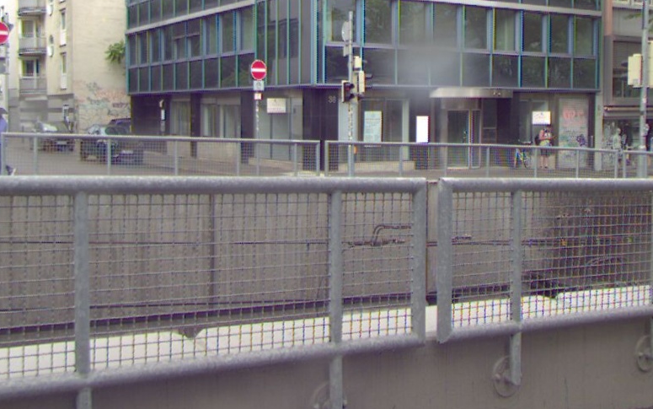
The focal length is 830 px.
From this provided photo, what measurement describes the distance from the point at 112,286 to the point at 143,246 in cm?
65

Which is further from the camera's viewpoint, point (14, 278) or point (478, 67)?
point (478, 67)

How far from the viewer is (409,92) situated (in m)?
30.2

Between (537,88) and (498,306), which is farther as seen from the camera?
(537,88)

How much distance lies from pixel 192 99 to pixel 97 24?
65.1 ft

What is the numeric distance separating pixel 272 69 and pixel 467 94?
7.70 m

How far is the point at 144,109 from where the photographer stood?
42467 millimetres

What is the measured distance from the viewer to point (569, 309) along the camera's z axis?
54.0 feet

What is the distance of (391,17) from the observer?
94.6 ft

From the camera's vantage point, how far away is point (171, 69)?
3676 cm

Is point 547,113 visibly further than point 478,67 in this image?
Yes

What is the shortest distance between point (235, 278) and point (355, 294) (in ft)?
7.32

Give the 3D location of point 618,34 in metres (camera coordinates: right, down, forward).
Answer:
(12.50, -7.00, 36.19)

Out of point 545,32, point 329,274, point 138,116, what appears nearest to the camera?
point 329,274

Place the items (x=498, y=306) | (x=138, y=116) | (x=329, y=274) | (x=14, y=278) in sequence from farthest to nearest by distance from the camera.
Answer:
(x=138, y=116) → (x=498, y=306) → (x=329, y=274) → (x=14, y=278)

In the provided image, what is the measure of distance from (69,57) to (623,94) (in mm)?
32973

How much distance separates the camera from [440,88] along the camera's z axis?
30.1m

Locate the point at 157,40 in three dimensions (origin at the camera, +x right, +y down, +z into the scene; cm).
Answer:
(-789, -736, 3782)

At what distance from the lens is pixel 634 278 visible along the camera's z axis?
4.41 m

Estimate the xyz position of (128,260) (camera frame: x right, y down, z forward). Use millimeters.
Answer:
(-2689, 725, 11175)

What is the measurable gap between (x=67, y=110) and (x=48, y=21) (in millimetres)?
7204

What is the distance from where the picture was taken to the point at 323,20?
2795 cm

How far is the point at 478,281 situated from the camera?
15.0 metres
